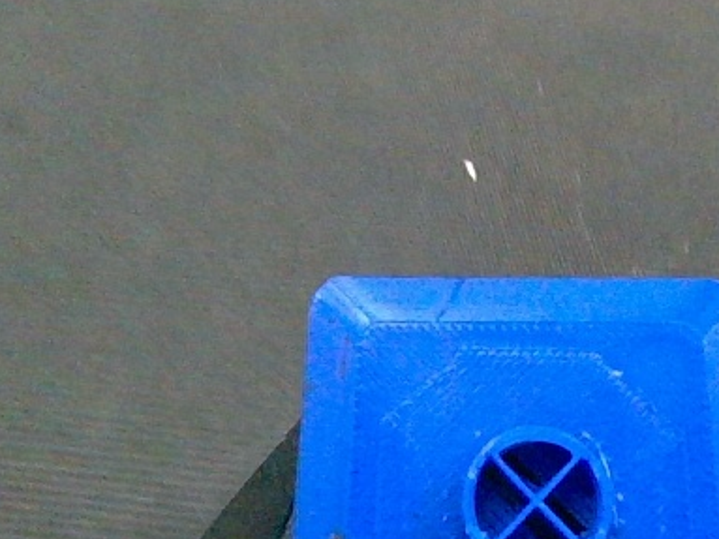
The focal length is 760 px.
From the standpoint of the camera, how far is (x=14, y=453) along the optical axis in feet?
0.70

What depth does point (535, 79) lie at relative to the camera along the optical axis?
0.25m

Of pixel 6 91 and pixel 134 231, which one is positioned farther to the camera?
pixel 6 91

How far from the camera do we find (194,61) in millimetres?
273

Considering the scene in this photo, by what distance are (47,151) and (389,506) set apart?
0.743ft

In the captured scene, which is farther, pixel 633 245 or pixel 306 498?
pixel 633 245

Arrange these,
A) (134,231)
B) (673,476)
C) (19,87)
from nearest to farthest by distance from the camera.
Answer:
(673,476)
(134,231)
(19,87)

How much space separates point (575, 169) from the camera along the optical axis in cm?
23.3

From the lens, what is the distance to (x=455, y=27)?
0.27 meters

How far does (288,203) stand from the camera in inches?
9.41

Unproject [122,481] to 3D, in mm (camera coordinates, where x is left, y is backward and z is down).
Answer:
(60, -205, 55)

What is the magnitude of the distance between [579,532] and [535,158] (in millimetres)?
187

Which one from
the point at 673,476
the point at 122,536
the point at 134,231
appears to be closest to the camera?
the point at 673,476

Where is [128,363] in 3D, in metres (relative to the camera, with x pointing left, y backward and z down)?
(0.064, -0.220, 0.026)

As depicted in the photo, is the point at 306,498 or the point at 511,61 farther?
the point at 511,61

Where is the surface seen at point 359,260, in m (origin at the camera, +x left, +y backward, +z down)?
(0.000, -0.227, -0.003)

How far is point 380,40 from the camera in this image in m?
0.27

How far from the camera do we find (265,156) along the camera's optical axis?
249mm

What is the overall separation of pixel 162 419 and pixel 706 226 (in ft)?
0.54

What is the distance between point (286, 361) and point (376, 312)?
14.4 cm

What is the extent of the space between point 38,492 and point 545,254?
0.15m

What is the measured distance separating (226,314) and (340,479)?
15.9 cm

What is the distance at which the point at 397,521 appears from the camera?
67mm
